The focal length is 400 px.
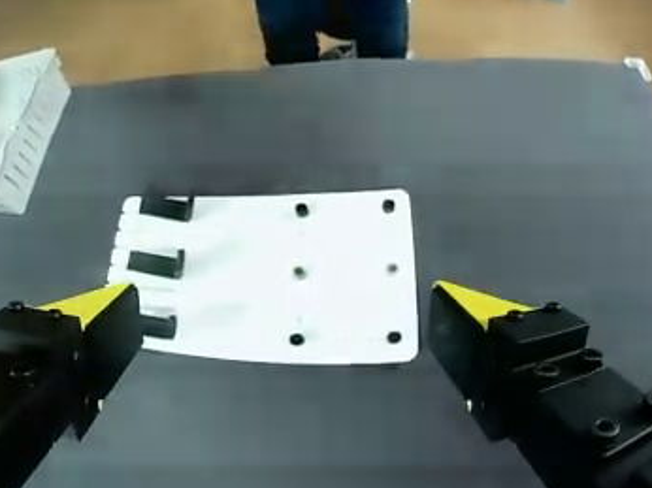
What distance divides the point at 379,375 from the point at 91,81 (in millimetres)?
1893

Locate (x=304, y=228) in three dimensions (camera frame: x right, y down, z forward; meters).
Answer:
(-0.020, -0.014, 0.372)

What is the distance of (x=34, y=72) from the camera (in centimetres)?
45.0

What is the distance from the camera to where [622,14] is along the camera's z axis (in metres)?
1.37

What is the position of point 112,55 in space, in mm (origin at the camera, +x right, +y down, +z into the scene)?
(-1063, -886, 1603)

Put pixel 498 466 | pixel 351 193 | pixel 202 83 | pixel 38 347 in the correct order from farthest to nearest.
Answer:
pixel 202 83
pixel 351 193
pixel 498 466
pixel 38 347

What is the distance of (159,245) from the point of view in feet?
1.24

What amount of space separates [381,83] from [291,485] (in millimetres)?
425

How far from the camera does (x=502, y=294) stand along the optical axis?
33.7cm

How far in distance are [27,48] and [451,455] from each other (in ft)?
9.16

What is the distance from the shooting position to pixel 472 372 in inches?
3.72

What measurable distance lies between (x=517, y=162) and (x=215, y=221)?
0.31 metres

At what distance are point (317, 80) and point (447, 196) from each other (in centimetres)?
20.7

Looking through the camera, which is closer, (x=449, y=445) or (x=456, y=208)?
(x=449, y=445)

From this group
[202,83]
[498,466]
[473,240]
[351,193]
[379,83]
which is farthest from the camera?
[202,83]

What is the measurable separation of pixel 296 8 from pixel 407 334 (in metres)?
0.73

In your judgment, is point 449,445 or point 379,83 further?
point 379,83

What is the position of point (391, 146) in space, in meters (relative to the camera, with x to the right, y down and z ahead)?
(0.068, -0.100, 0.401)

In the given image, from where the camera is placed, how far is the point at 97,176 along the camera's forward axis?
1.397 ft

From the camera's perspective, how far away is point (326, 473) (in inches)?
11.87

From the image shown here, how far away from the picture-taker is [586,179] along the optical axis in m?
0.36

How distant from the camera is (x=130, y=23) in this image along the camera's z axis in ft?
5.49

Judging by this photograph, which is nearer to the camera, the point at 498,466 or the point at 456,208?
the point at 498,466
